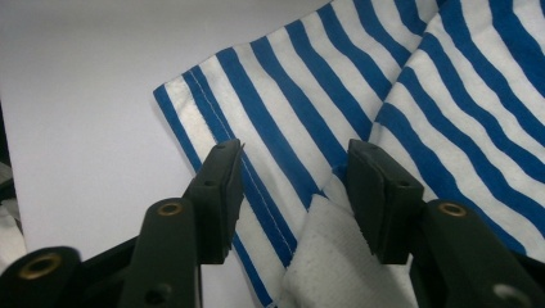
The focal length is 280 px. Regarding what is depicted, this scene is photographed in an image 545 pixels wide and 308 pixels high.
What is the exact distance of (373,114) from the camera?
4.91 inches

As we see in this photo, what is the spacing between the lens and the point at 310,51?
0.137m

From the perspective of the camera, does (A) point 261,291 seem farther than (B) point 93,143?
No

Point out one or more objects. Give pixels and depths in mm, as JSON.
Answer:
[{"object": "cloth", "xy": [269, 109], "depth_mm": 124}]

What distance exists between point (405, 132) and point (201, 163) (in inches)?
3.33

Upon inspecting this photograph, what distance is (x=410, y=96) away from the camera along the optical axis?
0.119 meters

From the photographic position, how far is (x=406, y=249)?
71 millimetres

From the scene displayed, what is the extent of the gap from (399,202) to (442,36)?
0.102 metres

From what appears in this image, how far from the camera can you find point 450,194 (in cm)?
9.8

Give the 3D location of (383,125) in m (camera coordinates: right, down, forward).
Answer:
(0.043, -0.011, 0.108)

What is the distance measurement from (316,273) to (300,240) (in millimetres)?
13

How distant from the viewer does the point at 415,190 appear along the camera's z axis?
0.067 m

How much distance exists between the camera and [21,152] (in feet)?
0.416

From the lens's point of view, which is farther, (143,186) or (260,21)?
(260,21)

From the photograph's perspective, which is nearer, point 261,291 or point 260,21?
point 261,291

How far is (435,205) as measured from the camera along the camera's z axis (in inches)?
2.63

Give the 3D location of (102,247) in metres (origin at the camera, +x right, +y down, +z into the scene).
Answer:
(-0.068, 0.037, 0.111)

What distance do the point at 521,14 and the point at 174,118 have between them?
16.2 cm
